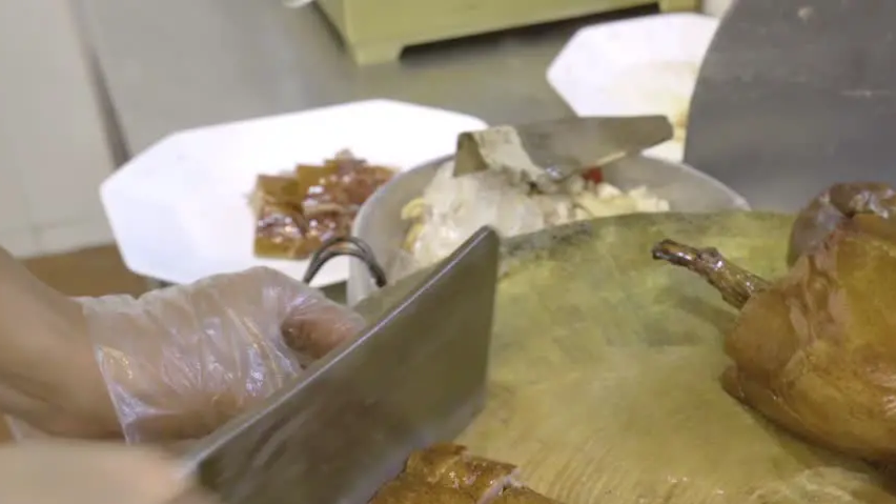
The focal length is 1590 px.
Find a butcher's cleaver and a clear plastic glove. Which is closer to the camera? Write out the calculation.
Butcher's cleaver: pixel (349, 426), depth ≈ 69.6 cm
Clear plastic glove: pixel (208, 349), depth ≈ 77.2 cm
Depths: 69.6 < 77.2
Closer: butcher's cleaver
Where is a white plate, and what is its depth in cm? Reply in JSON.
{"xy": [223, 170], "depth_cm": 112.1}
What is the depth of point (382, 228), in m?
0.96
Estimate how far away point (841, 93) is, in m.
1.01
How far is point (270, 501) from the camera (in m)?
0.67
